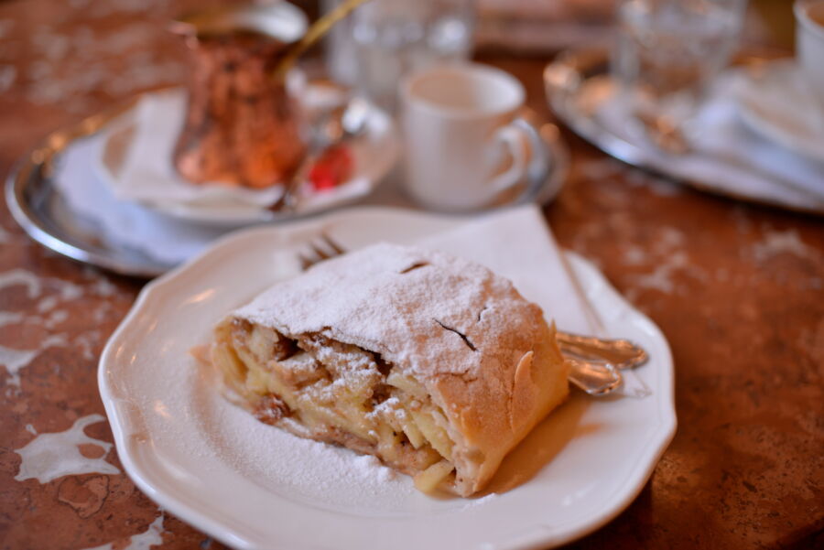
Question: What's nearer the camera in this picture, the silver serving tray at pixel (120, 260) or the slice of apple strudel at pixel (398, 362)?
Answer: slice of apple strudel

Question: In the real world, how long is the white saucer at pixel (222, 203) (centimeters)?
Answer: 12.7

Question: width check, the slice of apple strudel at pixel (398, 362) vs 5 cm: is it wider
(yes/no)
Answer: yes

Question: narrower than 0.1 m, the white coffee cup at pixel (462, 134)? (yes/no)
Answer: yes

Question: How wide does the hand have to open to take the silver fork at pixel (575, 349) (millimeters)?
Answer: 18

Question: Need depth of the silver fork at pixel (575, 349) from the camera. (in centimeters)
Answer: 41.3

